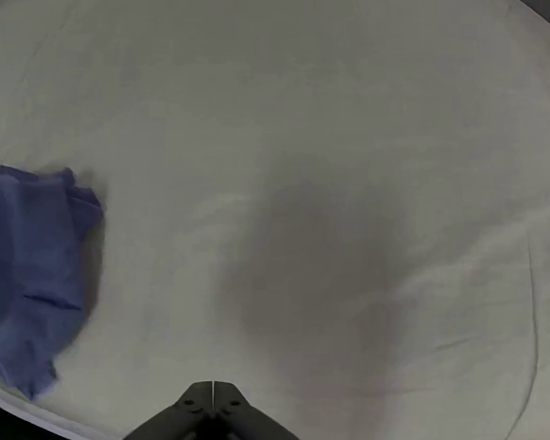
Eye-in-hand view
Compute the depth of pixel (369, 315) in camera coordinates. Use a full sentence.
The distance between the lens and pixel (369, 315) is 194 mm.
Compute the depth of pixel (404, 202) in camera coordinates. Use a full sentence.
The distance between the lens and pixel (404, 202) is 230 mm.
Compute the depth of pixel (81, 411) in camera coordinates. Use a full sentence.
The distance between the lens and pixel (81, 411) is 159 mm.
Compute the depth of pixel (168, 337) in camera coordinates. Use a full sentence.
The distance between the lens and pixel (168, 337) is 181 mm.
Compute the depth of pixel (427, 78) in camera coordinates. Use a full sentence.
The distance between the lens and pixel (427, 78) is 301 mm.
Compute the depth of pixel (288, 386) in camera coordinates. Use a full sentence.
The distance between the lens and pixel (288, 386) is 173 mm.
